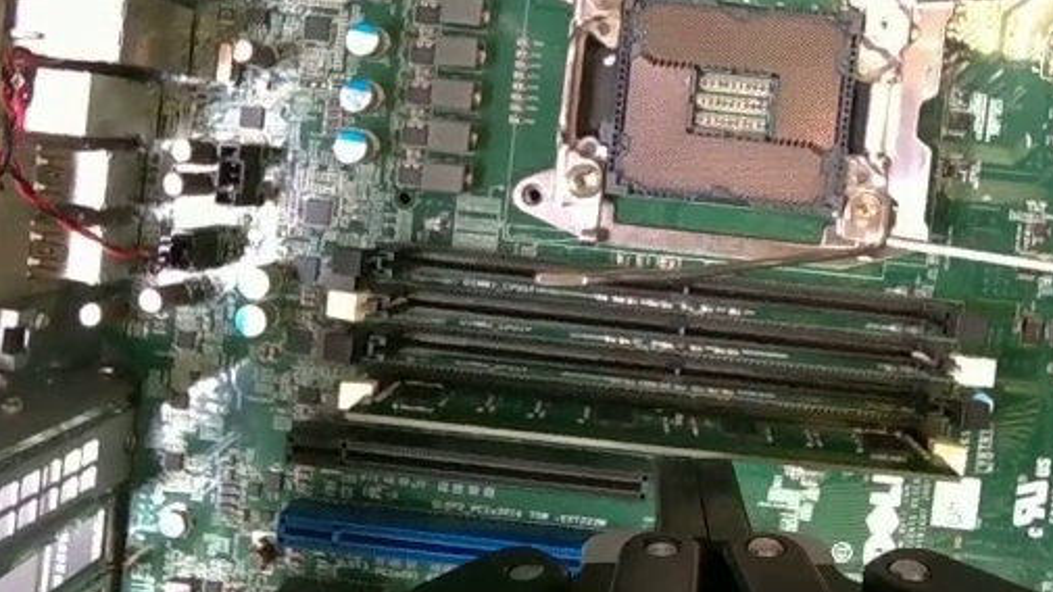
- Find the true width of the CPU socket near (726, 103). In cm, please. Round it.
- Roughly 6 cm.
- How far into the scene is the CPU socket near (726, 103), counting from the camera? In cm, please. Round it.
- Roughly 21 cm.
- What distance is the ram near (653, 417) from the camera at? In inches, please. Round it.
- Roughly 8 in.
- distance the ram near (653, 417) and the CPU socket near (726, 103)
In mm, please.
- Roughly 79 mm.
